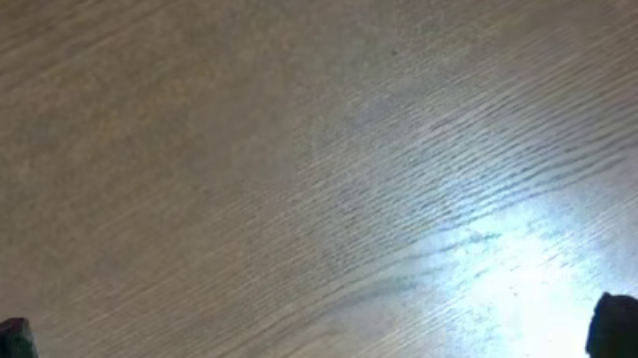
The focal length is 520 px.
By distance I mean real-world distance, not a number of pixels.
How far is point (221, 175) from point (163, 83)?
0.150ft

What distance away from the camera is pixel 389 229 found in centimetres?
25.1

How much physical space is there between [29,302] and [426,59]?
20.4 cm

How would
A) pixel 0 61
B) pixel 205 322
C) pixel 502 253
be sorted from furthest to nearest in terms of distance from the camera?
pixel 502 253 → pixel 205 322 → pixel 0 61

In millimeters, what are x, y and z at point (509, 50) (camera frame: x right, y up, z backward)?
(88, 60, -243)

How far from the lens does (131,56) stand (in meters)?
0.203

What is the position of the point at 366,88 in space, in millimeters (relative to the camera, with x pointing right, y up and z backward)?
(21, 40, -230)

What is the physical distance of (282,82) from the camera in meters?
0.220

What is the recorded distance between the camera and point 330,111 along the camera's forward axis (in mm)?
229

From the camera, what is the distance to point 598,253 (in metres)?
0.286

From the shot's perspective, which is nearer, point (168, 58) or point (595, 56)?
point (168, 58)

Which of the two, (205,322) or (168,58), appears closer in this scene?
(168,58)

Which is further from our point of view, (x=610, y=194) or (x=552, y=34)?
(x=610, y=194)

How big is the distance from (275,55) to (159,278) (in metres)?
0.111

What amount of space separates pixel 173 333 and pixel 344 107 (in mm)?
129

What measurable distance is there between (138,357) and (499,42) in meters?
0.220

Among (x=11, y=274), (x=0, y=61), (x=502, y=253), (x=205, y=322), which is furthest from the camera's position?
(x=502, y=253)

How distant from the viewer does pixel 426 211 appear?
0.254 meters

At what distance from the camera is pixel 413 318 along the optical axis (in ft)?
0.879

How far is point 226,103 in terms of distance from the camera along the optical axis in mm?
217

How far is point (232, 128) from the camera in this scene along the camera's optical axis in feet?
0.723

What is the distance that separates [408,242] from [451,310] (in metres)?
0.047

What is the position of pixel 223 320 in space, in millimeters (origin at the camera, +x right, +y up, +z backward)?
(-45, -66, -243)
